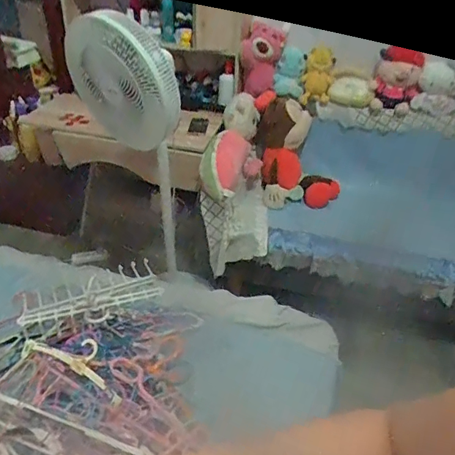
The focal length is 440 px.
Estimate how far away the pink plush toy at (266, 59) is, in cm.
176.4
